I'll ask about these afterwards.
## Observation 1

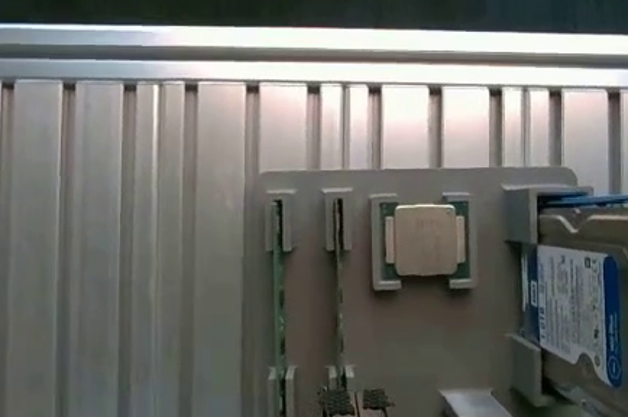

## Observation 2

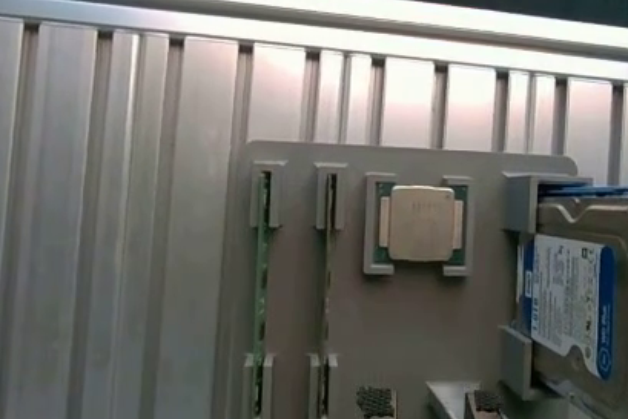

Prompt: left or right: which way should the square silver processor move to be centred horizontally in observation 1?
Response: left

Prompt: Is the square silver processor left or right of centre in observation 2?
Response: right

